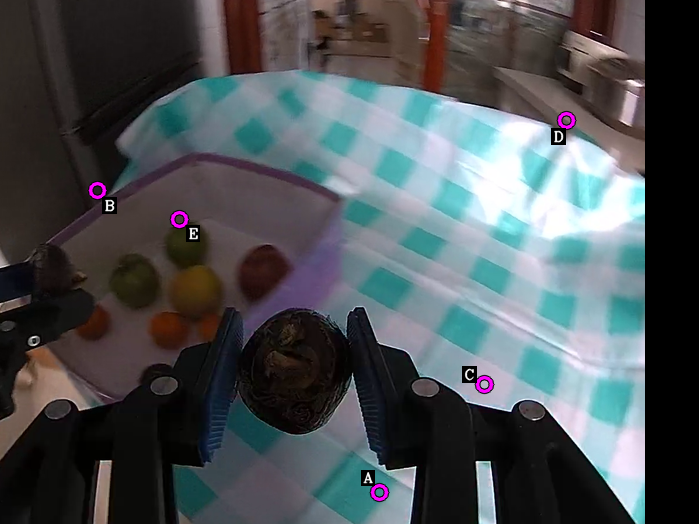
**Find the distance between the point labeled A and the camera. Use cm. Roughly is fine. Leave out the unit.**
27

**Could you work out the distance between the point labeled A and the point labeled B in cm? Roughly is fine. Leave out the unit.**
76

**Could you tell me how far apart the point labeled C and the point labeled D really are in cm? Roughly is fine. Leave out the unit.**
75

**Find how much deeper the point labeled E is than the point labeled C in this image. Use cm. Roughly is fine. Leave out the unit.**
14

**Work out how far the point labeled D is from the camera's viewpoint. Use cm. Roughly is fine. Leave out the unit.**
71

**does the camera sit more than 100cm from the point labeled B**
No

